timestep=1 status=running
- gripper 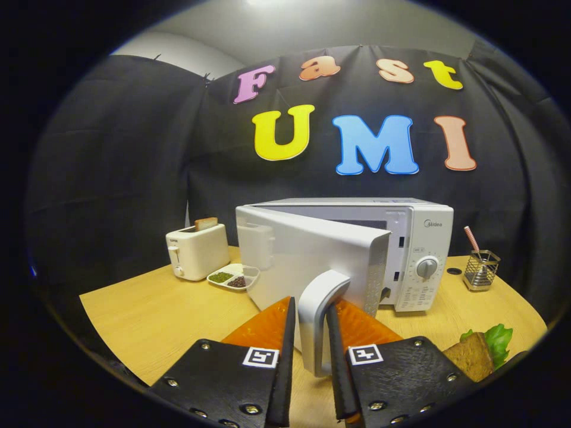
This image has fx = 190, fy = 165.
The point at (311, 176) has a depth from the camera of 79.5 cm.
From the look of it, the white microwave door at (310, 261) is 16.0 cm from the camera.
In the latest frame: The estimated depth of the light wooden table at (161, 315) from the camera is 31.2 cm.
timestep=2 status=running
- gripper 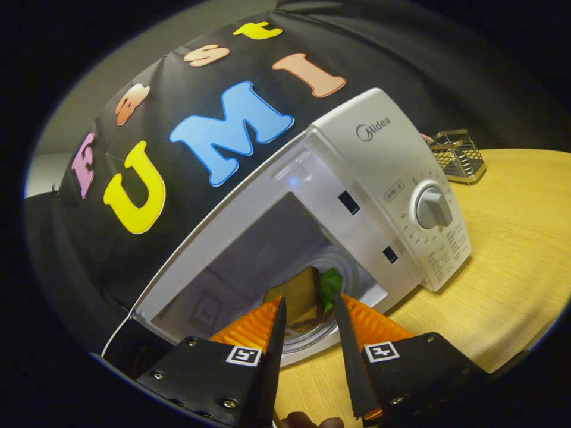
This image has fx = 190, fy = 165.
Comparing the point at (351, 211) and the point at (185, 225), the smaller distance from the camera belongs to the point at (351, 211).
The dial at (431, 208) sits 13.0 cm from the camera.
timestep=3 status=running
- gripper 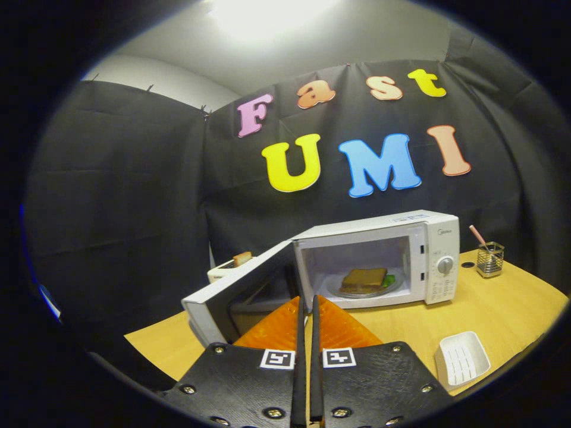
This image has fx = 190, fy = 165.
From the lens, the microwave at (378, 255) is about 54.9 cm away.
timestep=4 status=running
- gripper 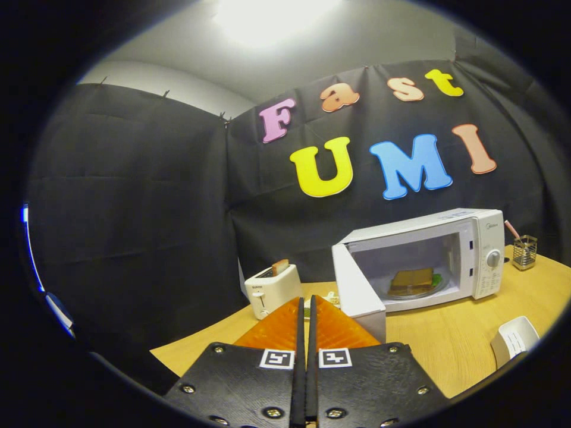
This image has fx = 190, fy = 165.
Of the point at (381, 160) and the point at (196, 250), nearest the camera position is the point at (381, 160).
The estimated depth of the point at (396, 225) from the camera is 49.6 cm.
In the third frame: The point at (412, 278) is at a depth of 35.6 cm.
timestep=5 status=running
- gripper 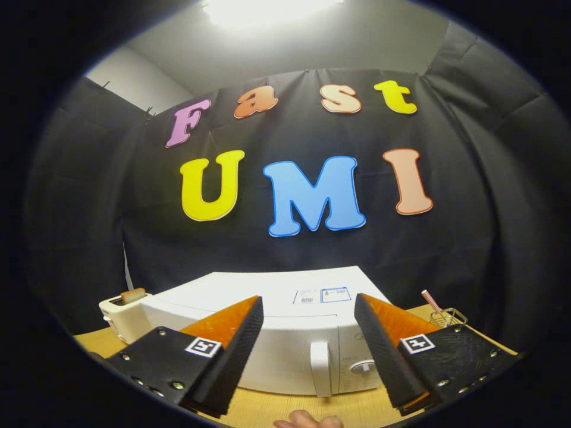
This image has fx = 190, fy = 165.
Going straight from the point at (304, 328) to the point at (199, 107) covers 120.7 cm.
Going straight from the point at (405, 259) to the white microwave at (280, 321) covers 54.3 cm.
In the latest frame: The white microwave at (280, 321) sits 19.7 cm from the camera.
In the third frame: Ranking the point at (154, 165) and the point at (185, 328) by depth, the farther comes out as the point at (154, 165).
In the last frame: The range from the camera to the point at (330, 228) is 63.4 cm.
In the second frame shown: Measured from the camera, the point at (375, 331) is 7.8 cm away.
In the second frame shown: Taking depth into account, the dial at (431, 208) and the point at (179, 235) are 68.3 cm apart.
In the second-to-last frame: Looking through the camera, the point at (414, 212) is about 69.7 cm away.
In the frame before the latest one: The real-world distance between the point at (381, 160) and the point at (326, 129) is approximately 35.5 cm.
